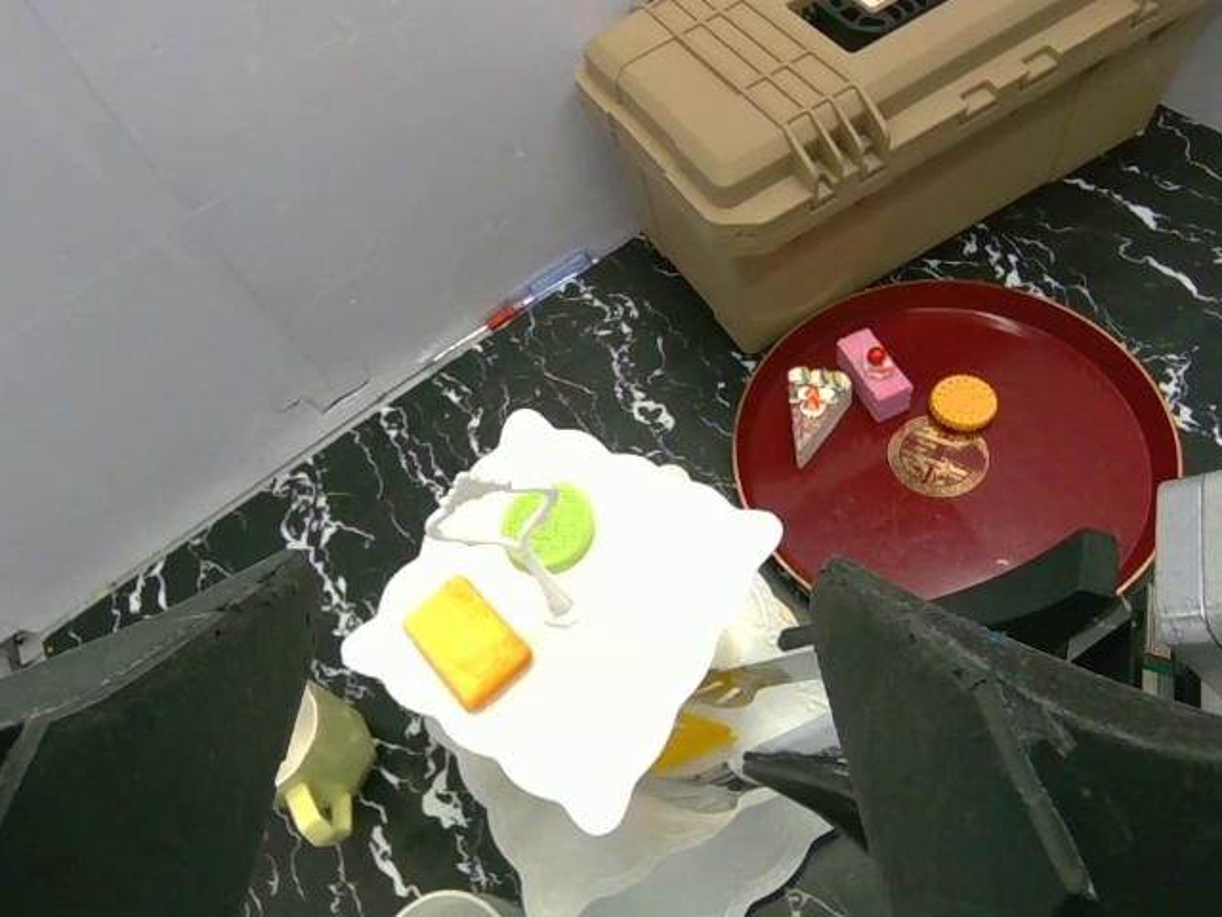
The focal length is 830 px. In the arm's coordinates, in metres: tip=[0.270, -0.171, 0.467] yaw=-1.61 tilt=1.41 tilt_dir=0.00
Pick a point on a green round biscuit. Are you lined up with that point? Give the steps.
Green round biscuit: at (558, 543)
Going straight down, the gripper lands at: (726, 838)
Error right in the picture ≈ -0.050 m
Error up in the picture ≈ 0.098 m
Picture right, in the arm's axes = (cos(yaw), sin(yaw)) = (cos(-1.61), sin(-1.61)) = (-0.039, -0.999)
Picture up, in the arm's axes = (-sin(yaw), cos(yaw)) = (0.999, -0.039)
Move = error right × picture right + error up × picture up = -0.050 × (-0.039, -0.999) + 0.098 × (0.999, -0.039) = (0.100, 0.046) m
New position = tip + move = (0.270, -0.171) + (0.100, 0.046) = (0.370, -0.125) m
Length of the move = √(0.100² + 0.046²) = 0.110 m
Lined up (within 0.02 m)? 0.110 ≥ 0.02, so no
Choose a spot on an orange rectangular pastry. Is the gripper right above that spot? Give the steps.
Orange rectangular pastry: at (474, 650)
Going straight down, the gripper lands at: (726, 838)
Error right in the picture ≈ -0.086 m
Error up in the picture ≈ 0.051 m
Picture right, in the arm's axes = (cos(yaw), sin(yaw)) = (cos(-1.61), sin(-1.61)) = (-0.039, -0.999)
Picture up, in the arm's axes = (-sin(yaw), cos(yaw)) = (0.999, -0.039)
Move = error right × picture right + error up × picture up = -0.086 × (-0.039, -0.999) + 0.051 × (0.999, -0.039) = (0.054, 0.084) m
New position = tip + move = (0.270, -0.171) + (0.054, 0.084) = (0.324, -0.087) m
Length of the move = √(0.054² + 0.084²) = 0.100 m
Lined up (within 0.02 m)? 0.100 ≥ 0.02, so no
